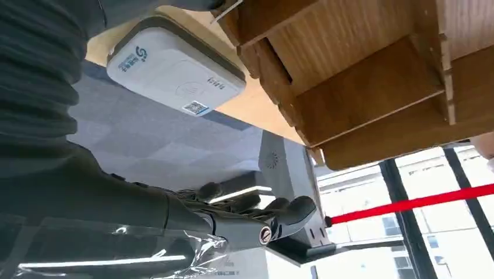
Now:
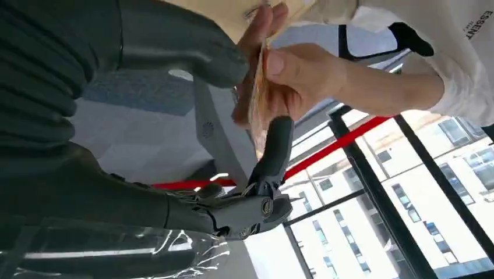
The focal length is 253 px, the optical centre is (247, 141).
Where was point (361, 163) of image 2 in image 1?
[407, 215]
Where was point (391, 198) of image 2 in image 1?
[432, 260]
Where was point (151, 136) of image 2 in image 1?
[206, 142]
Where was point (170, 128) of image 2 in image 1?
[225, 138]
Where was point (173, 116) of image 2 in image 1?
[232, 129]
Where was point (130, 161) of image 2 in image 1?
[181, 159]
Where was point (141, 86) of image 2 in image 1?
hidden
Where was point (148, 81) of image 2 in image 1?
hidden
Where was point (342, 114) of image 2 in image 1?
[395, 156]
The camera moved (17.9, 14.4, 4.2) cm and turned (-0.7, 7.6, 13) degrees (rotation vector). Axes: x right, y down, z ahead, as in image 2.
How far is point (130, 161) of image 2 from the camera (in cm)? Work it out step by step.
In image 1: (181, 159)
Lens distortion: small
With the camera's turn undone = (181, 159) rotated by (0.7, -7.6, -13) degrees = (150, 176)
Disparity in x = 150 − 130 = 20 px
Pixels from centre = 150 − 247 = -97 px
Depth = (focal length × move right − pixels from centre × move ahead) ÷ disparity = (253 × 17.9 − (-97) × 4.2) ÷ 20 = (4528.7 − (-407.4)) ÷ 20 = 4936.1 ÷ 20 = 246.8 cm
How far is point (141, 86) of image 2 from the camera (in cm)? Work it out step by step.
In image 1: hidden, so can't triangulate
Depth by eye ≈ 163.8 cm
